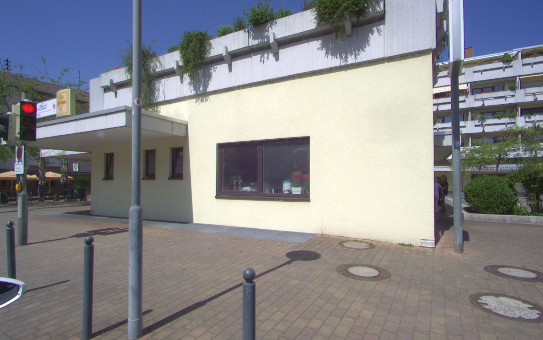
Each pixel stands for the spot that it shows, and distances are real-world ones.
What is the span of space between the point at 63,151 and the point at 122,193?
6862 millimetres

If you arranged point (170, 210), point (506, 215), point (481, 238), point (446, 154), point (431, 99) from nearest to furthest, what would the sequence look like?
point (431, 99)
point (481, 238)
point (170, 210)
point (506, 215)
point (446, 154)

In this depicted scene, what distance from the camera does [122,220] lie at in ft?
30.6

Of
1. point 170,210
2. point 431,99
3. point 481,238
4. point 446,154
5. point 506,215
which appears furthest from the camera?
point 446,154

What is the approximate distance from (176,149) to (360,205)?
241 inches

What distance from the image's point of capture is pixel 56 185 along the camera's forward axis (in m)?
35.1

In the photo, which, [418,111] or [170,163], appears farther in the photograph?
[170,163]

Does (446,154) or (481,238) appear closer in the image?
(481,238)

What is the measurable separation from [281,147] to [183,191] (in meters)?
3.66

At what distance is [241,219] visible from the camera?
7.78 meters

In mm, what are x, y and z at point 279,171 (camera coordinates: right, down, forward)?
(209, -84, 7289)

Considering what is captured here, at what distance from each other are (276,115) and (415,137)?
3.35 m

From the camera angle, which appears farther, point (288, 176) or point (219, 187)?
point (219, 187)

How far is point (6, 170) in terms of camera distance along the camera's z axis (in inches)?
1222

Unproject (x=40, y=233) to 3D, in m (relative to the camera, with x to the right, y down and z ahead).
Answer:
(-5.91, 1.43, 7.09)

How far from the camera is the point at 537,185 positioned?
968 cm

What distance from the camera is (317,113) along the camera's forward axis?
22.4 feet

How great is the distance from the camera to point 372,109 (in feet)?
20.4

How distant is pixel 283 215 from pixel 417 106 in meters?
3.90

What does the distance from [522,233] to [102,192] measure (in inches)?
550

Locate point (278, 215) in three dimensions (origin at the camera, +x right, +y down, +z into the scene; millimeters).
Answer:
(162, 997, 7236)

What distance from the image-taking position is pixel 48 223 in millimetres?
8750

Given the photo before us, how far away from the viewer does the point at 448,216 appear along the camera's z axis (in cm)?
1172
